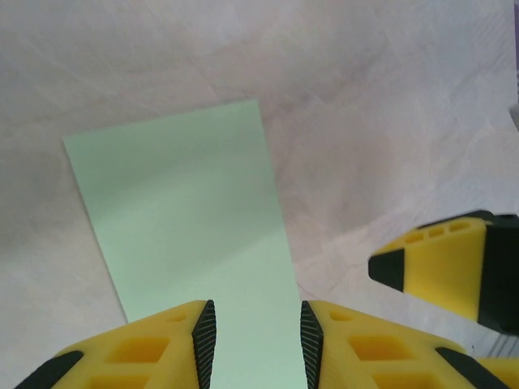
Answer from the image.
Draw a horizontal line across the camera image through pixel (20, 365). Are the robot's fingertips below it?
No.
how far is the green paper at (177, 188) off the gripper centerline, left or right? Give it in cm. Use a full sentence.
Compared with the fingertips, the green paper at (177, 188) sits off to the side by 3.6 cm to the left.
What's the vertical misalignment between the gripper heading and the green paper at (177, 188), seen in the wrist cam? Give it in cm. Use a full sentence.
To bring the jaws onto the green paper at (177, 188) vertically in the wrist view, the gripper should travel 1.1 cm up.
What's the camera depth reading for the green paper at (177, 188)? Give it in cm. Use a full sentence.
The camera's distance to the green paper at (177, 188) comes out to 14.6 cm.
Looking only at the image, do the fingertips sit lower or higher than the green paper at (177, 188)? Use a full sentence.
In the image, the fingertips appear lower than the green paper at (177, 188).
